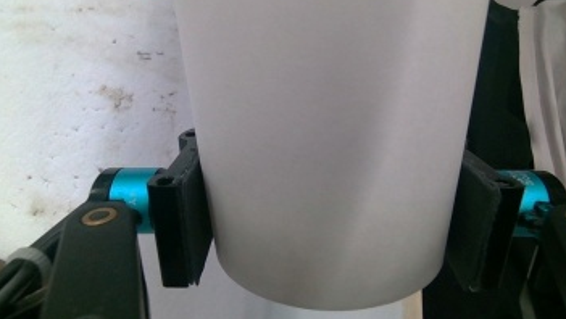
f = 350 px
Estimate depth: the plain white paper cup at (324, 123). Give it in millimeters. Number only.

62

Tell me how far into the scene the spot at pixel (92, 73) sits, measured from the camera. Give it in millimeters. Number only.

211

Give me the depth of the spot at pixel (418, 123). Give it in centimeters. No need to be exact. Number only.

6

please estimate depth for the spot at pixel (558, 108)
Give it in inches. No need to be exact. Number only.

13

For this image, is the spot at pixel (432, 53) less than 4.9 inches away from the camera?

yes

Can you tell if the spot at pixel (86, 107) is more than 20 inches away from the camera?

no

